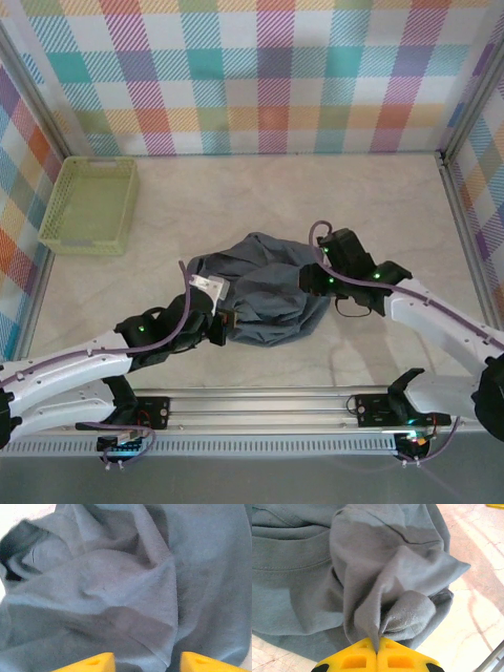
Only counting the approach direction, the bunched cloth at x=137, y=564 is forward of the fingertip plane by 87 millimeters.
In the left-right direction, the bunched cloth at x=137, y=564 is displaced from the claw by 8 millimeters to the left.
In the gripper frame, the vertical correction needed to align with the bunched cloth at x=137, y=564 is 24 millimeters up.
